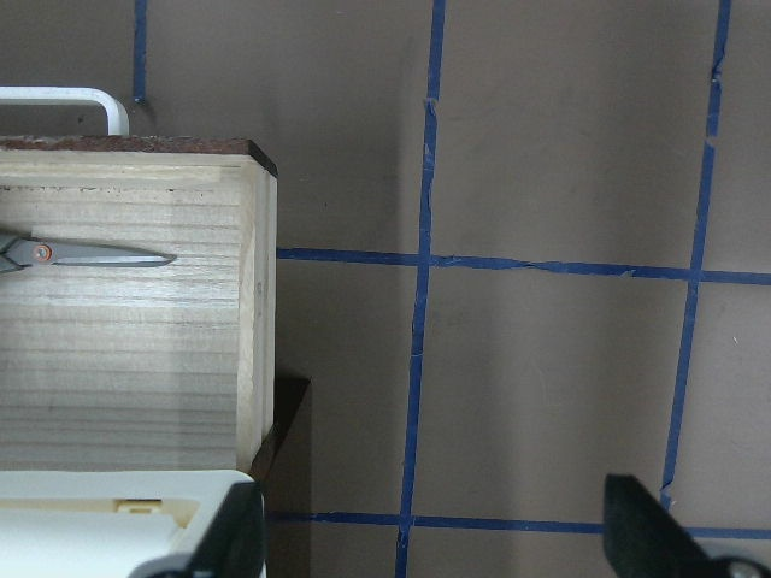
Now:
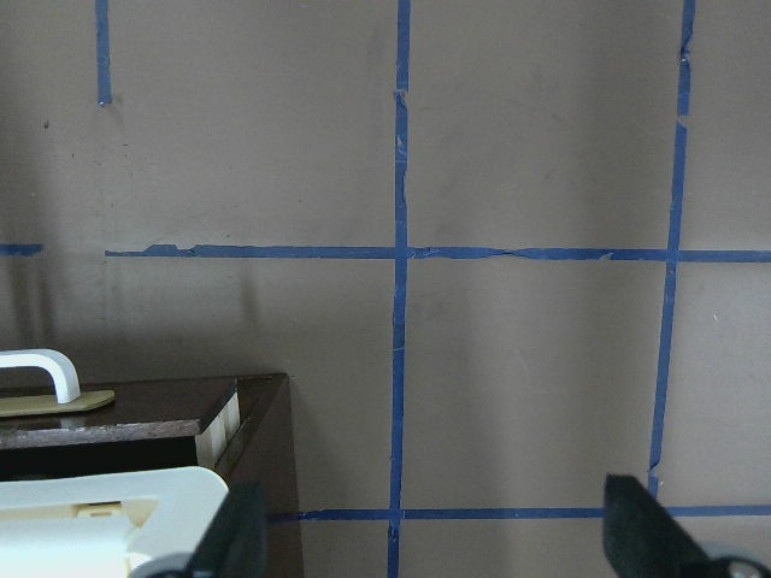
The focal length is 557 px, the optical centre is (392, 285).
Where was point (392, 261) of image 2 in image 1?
[414, 269]
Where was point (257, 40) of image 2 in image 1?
[291, 44]
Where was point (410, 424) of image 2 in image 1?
[424, 431]
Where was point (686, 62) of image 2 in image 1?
[716, 82]
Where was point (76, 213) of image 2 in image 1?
hidden
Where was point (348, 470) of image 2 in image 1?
[361, 474]
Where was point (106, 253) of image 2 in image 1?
hidden
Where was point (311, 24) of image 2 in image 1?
[345, 31]
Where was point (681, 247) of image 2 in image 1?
[703, 267]
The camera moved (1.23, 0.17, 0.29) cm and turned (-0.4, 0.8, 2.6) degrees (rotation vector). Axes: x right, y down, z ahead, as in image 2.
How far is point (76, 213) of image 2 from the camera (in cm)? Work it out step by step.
In image 1: hidden, so can't triangulate
Depth by eye ≈ 46.6 cm
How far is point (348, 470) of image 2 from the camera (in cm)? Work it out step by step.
In image 1: (361, 474)
Lens distortion: small
With the camera's turn undone = (361, 474) rotated by (0.4, -0.8, -2.6) degrees = (362, 471)
Shift in x = 362 - 348 = 14 px
Pixels from centre = 362 - 392 = -30 px
Depth = (focal length * move right - pixels from centre * move ahead) / shift = (557 * 1.23 - (-30) * 0.29) / 14 = (685.11 - (-8.7)) / 14 = 693.81 / 14 = 49.6 cm
